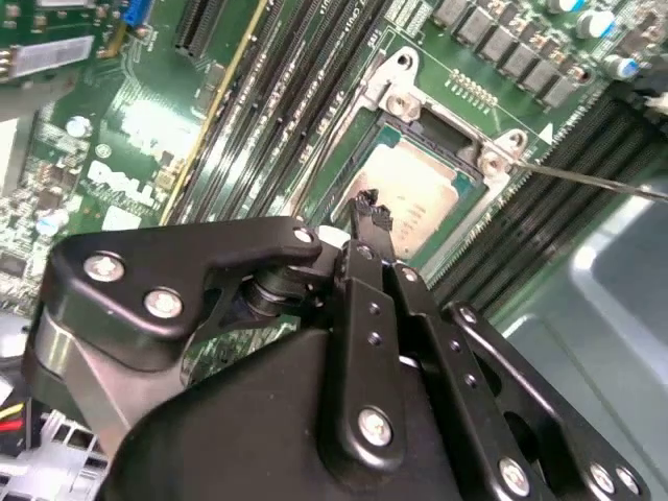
In three-dimensional space, how far apart are pixel (549, 68) and pixel (283, 39) in cm?
Answer:
About 9.5 cm.
Find the real distance, not the image one, between pixel (114, 190) and pixel (585, 372). [cm]
Answer:
About 20.7 cm.
Pixel (25, 220) to pixel (70, 198), how far in cm?
Answer:
About 2.4 cm.
In this picture, how far from the camera is pixel (585, 372) in cm?
Answer:
About 16.7 cm.
How far back from pixel (396, 477) is pixel (70, 198) along the optical axis in cm?
Answer:
About 10.6 cm.
Identify the one closer to the camera: pixel (549, 68) or pixel (25, 220).
Answer:
Pixel (549, 68).
